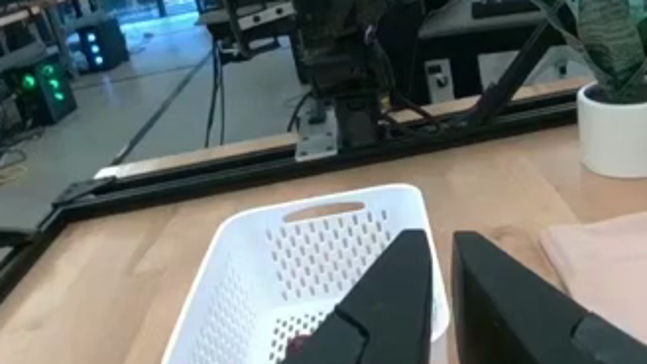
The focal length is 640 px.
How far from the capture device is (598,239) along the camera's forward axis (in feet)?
1.610

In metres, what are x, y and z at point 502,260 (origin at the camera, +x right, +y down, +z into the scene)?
(0.026, 0.011, 0.091)

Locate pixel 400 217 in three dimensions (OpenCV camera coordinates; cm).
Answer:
(5.9, 2.6, 47.8)

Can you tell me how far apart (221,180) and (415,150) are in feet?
0.767

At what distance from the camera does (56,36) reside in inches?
185.32

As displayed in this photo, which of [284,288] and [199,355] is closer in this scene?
[199,355]

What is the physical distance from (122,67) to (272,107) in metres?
2.372

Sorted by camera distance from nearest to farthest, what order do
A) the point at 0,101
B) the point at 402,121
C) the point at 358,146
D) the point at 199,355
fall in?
the point at 199,355 → the point at 358,146 → the point at 402,121 → the point at 0,101

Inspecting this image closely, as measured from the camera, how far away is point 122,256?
671 millimetres

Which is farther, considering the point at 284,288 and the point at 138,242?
the point at 138,242

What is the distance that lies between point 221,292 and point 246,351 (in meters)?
0.050

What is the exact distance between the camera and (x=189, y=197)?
777mm

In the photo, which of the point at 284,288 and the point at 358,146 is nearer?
the point at 284,288

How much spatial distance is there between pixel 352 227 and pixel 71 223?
0.439 meters

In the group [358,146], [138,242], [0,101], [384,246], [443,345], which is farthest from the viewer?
[0,101]

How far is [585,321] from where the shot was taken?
0.071m

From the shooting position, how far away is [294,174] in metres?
0.760

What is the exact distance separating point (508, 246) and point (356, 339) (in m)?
0.479

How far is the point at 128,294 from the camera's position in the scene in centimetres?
60.0

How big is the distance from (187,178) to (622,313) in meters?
0.553

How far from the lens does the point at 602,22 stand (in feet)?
1.756

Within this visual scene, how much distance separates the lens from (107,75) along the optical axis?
210.56 inches

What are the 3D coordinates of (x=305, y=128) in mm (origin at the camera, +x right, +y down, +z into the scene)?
(-21, -70, 837)
